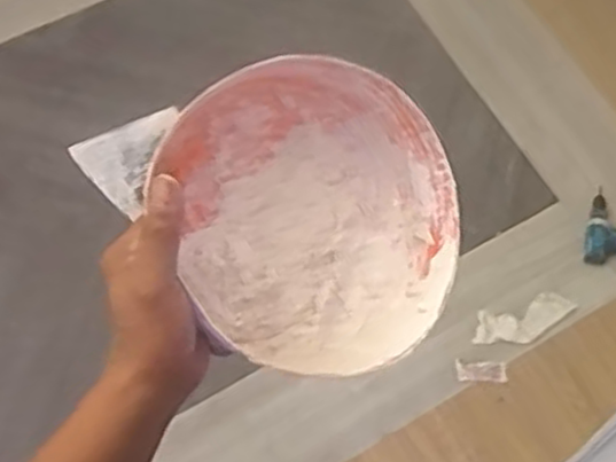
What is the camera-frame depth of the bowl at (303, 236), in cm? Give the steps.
Edges: (301, 54), (301, 375)
Physical size across the view ≈ 22.3 cm
Apparent size = 375 - 54 = 321 px
Focal length ≈ 830 px
Depth = focal length · physical size / apparent size = 830 · 22.3 / 321 = 57.7 cm
